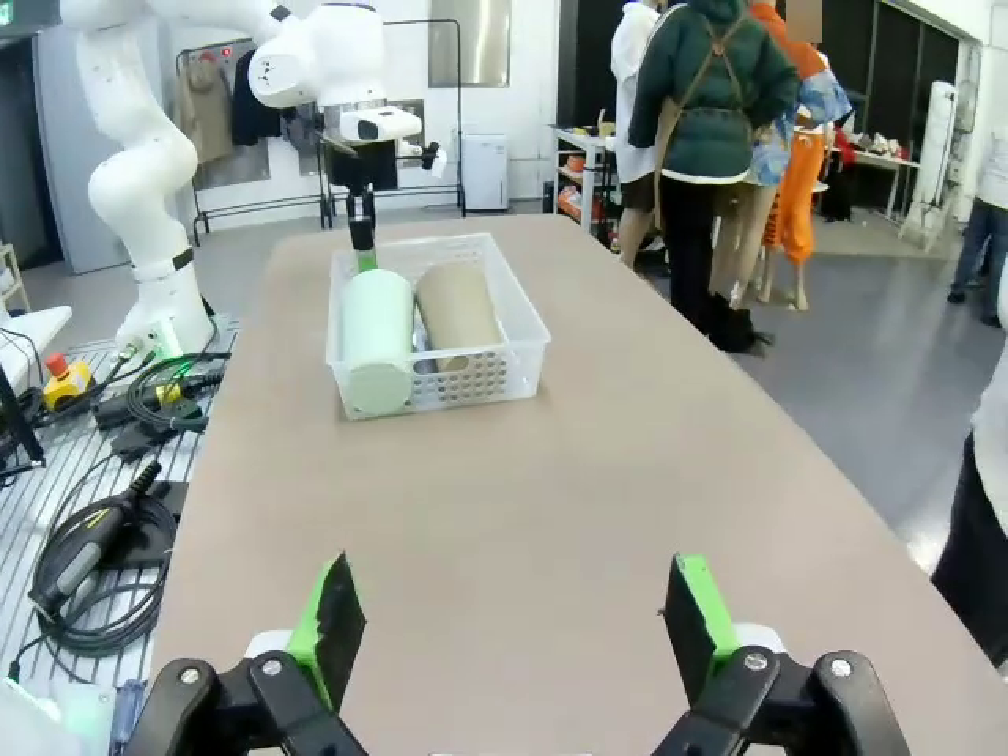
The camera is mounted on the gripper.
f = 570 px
Prompt: Is the tan cup's width under 50 mm? (yes/no)
Response: no

Prompt: Let me know the depth of the basket. Reply in plain English.
Response: Somewhere near 552 mm.

Prompt: What's the camera's distance to the tan cup? Reply in plain English.
Response: I'd say 588 mm.

